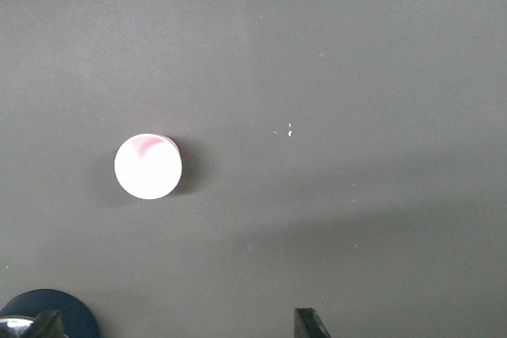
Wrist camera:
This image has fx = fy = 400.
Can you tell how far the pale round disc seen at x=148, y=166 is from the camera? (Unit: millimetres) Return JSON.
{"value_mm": 492}
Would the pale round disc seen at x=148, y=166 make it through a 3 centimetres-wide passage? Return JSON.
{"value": false}
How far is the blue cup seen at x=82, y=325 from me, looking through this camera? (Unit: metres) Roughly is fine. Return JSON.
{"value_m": 0.55}
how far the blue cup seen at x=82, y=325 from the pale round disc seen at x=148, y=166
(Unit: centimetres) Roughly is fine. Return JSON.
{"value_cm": 25}
